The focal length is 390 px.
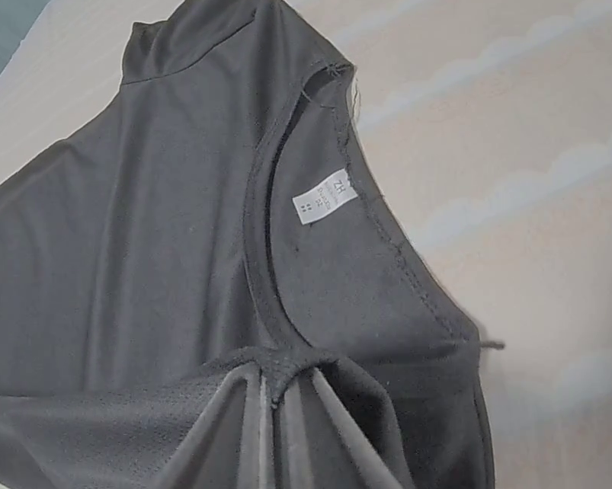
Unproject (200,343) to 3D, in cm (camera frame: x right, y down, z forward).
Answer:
(-5.2, 5.1, 19.6)

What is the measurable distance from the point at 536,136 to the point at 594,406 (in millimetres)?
109

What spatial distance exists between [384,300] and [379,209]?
4.2 cm

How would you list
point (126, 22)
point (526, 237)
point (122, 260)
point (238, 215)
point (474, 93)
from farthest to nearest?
point (126, 22) > point (122, 260) > point (238, 215) > point (474, 93) > point (526, 237)

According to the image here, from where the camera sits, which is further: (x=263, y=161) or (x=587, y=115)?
(x=263, y=161)

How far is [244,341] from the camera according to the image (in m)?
0.188

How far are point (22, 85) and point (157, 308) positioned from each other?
80.8cm

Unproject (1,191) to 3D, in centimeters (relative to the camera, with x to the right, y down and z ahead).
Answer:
(-39.2, -5.3, 41.9)

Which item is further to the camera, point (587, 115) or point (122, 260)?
point (122, 260)

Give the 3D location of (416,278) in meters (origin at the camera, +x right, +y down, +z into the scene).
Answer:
(0.045, 0.014, 0.161)

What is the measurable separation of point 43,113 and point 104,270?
1.413ft

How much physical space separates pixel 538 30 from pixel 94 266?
31.8 cm

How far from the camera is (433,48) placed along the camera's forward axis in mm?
202

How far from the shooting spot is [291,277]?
19.1cm

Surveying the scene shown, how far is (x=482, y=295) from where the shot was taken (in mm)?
148

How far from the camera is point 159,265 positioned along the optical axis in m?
0.234

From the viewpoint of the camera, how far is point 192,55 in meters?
0.313

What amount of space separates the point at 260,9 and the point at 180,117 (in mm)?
112

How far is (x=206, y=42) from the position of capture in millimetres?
310

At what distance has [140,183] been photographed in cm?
27.8

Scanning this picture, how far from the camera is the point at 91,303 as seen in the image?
24.9 cm

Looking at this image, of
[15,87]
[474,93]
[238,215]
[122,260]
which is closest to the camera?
[474,93]
